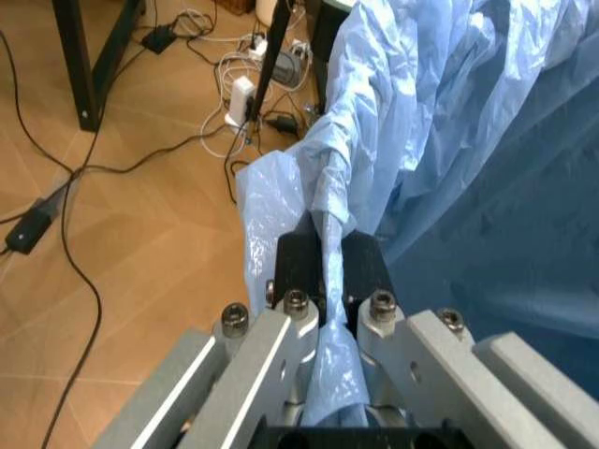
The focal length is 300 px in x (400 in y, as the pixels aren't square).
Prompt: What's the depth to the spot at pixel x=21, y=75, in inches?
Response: Roughly 43.3 in.

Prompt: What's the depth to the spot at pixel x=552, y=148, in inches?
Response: Roughly 6.4 in.

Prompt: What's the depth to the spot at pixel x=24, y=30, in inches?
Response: Roughly 47.9 in.

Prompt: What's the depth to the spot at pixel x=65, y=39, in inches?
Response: Roughly 34.3 in.

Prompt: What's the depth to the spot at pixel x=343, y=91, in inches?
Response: Roughly 4.7 in.

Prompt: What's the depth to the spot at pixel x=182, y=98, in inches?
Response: Roughly 50.8 in.

